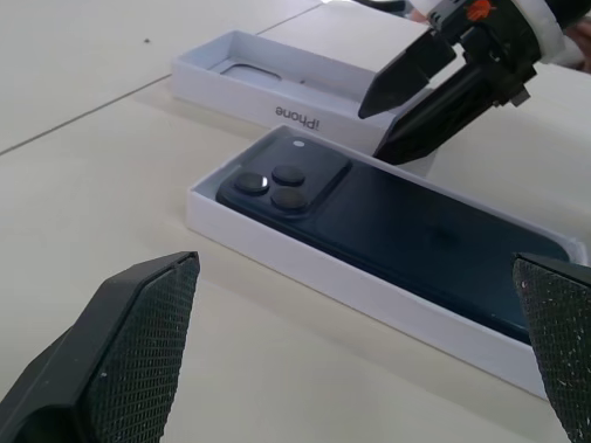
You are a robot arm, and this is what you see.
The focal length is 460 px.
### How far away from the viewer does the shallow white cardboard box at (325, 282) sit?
Approximately 19.1 centimeters.

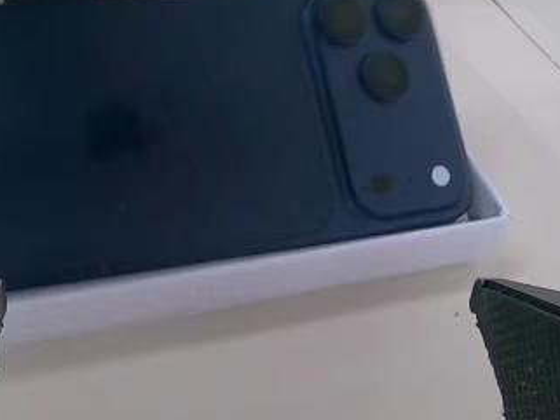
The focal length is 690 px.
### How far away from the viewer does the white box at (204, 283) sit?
Approximately 16.6 centimeters.

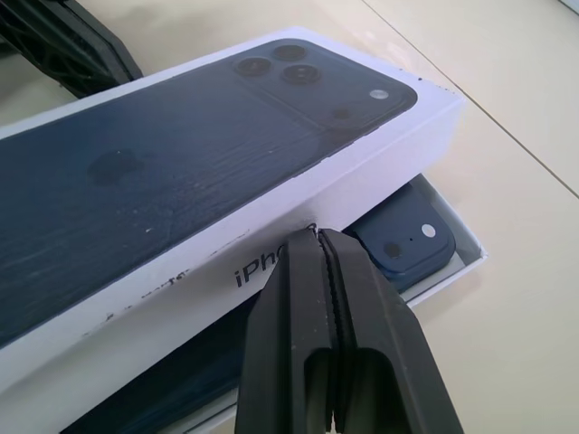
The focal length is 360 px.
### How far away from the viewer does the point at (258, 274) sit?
Approximately 9.9 centimeters.

